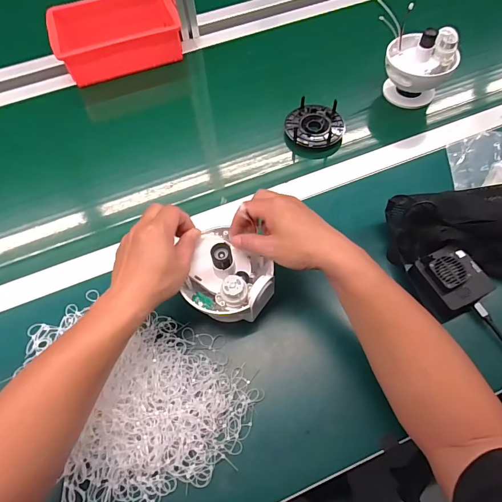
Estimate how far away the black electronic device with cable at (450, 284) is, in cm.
46.1
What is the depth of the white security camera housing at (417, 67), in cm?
60.7
